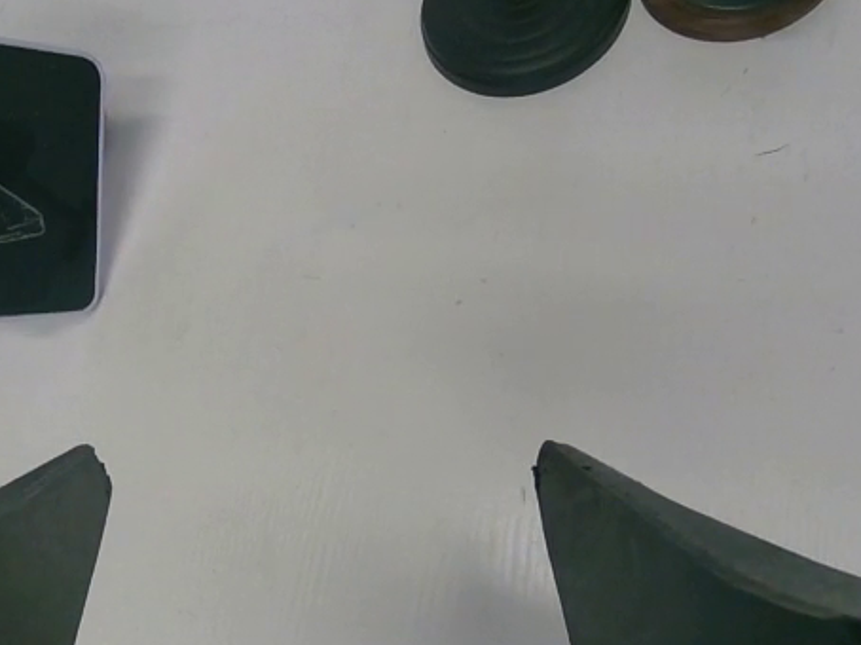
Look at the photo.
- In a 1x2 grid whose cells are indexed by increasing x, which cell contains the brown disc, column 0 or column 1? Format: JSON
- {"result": "column 1"}
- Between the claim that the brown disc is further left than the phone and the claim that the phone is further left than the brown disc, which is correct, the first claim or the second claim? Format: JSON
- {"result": "the second claim"}
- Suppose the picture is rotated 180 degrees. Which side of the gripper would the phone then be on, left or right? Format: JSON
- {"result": "right"}
